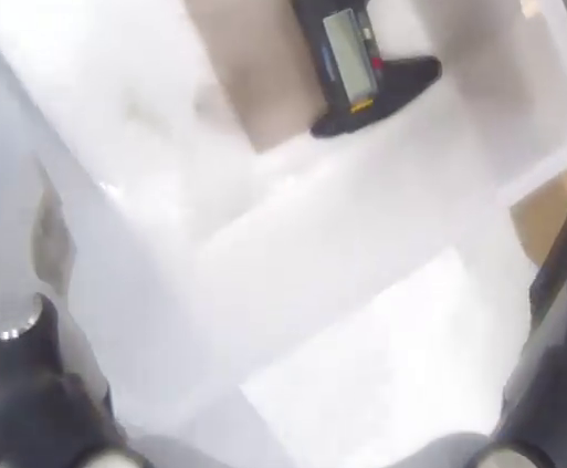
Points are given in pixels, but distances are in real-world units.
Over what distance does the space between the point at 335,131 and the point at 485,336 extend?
7.03 inches

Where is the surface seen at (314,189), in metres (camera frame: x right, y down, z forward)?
(0.014, -0.022, 0.278)

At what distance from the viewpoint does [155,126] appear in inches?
9.71

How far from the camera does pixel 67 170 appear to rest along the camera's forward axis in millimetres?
242

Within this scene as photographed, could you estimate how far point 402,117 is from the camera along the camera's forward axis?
27.0cm

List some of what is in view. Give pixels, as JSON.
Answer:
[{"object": "clear plastic bin", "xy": [538, 11]}]

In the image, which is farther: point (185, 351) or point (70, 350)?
point (185, 351)

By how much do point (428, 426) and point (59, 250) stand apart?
0.316m

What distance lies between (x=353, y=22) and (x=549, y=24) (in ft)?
0.298

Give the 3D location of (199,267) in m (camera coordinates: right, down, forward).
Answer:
(-0.044, 0.017, 0.284)

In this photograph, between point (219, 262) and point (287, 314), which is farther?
point (219, 262)

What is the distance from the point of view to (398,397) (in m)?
0.349

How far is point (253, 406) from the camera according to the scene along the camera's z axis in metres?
0.328

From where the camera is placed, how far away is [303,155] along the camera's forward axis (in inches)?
10.52

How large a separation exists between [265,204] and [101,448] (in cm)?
21.0

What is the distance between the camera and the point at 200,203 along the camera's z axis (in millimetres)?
268

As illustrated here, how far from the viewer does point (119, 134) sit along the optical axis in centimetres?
24.5

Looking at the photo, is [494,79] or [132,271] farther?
[132,271]
